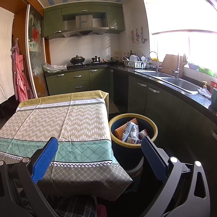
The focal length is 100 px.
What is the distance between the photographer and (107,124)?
41.7cm

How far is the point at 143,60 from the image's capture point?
1486 mm

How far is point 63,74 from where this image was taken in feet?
5.816

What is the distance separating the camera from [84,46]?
2.064 meters

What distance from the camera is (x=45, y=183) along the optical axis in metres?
0.179

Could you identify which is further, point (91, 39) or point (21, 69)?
point (91, 39)

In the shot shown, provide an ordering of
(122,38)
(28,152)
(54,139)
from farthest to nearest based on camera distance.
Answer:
(122,38) > (28,152) > (54,139)

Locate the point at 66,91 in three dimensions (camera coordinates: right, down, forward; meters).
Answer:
(-0.849, -0.359, 1.946)

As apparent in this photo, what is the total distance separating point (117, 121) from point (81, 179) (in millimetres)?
364

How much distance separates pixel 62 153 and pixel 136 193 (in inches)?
31.46

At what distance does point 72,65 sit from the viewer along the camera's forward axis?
2.168m

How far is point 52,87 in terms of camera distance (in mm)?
1828

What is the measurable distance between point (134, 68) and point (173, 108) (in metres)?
1.031

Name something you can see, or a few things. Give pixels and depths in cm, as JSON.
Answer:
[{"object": "double sink", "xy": [177, 82], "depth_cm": 88.0}, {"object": "dish rack", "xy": [135, 64], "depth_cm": 142.0}]

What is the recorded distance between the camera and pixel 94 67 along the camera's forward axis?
1.885m

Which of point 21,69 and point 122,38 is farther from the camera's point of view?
point 122,38

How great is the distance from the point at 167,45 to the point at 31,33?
6.989 ft

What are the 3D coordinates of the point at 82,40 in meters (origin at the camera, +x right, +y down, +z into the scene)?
(-0.573, -1.612, 1.987)
